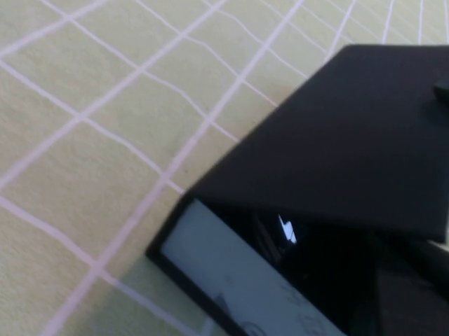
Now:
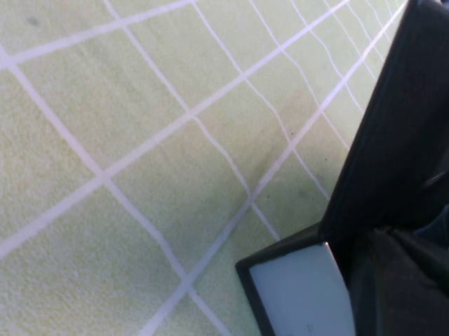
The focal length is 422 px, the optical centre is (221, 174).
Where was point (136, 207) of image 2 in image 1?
[26, 212]
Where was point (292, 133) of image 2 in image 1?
[208, 107]
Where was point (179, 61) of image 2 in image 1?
[62, 74]
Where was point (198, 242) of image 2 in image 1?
[104, 228]
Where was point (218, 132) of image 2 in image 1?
[115, 126]
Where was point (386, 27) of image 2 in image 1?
out of view
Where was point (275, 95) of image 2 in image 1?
[181, 78]
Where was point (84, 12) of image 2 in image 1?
out of view
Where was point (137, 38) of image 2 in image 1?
[11, 66]
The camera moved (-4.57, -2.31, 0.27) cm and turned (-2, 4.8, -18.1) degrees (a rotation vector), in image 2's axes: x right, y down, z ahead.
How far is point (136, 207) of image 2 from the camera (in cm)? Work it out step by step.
In image 1: (26, 212)
Lens distortion: small
Corrected for the turn = (26, 212) rotated by (2, -4.8, 18.1) degrees = (-18, 128)
Shift in x = -18 − 136 = -154 px
Pixels from centre = -18 − 221 = -239 px
Depth = (focal length × move right − pixels from centre × move ahead) / shift = (422 × (-4.57) − (-239) × 0.27) / (-154) = (-1928.54 − (-64.53)) / (-154) = -1864.01 / (-154) = 12.1 cm
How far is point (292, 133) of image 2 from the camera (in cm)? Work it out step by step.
In image 1: (208, 107)
Lens distortion: small
Corrected for the turn = (208, 107) rotated by (2, -4.8, 18.1) degrees = (197, 85)
Shift in x = 197 − 292 = -95 px
Pixels from centre = 197 − 221 = -24 px
Depth = (focal length × move right − pixels from centre × move ahead) / shift = (422 × (-4.57) − (-24) × 0.27) / (-95) = (-1928.54 − (-6.48)) / (-95) = -1922.06 / (-95) = 20.2 cm
